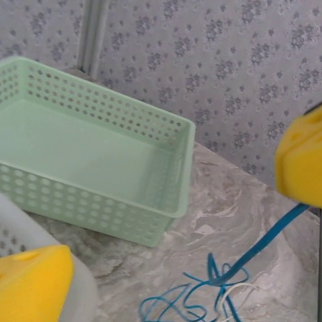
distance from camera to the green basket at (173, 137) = 0.527 meters.
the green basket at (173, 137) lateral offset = 0.054 meters to the left.
